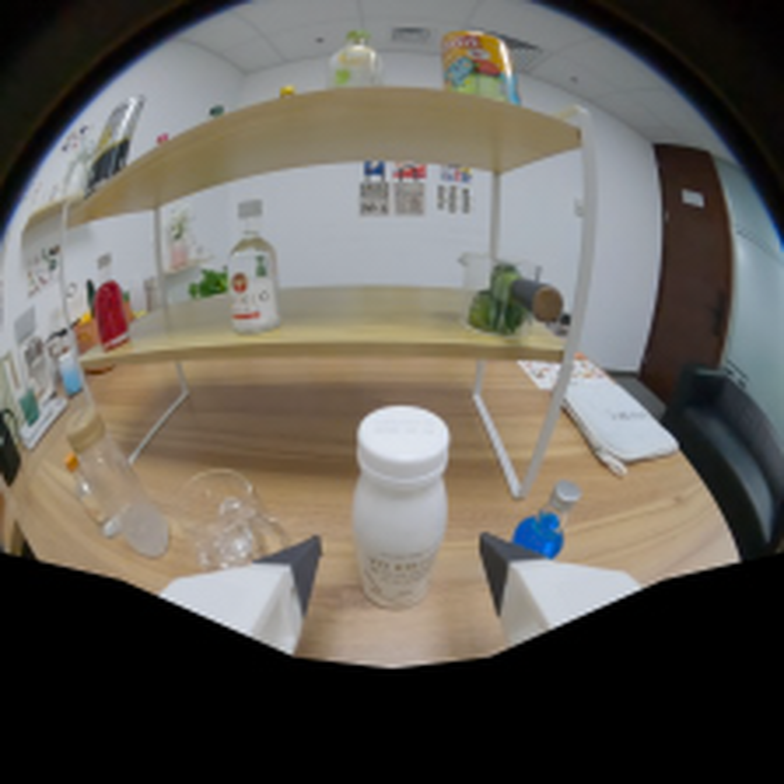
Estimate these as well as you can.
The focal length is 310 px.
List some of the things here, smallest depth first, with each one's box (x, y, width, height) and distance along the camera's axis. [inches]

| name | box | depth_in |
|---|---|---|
| white plastic bottle | [354, 406, 94, 203] | 4.8 |
| clear bottle | [511, 480, 70, 80] | 6.7 |
| clear bottle | [228, 200, 52, 132] | 7.4 |
| green plant | [469, 262, 59, 74] | 7.7 |
| glass pitcher | [466, 256, 66, 80] | 7.7 |
| glass pitcher | [178, 469, 112, 101] | 7.8 |
| white cloth bag | [564, 378, 115, 98] | 14.0 |
| green plant | [168, 206, 24, 36] | 38.9 |
| green plant | [189, 270, 39, 28] | 48.0 |

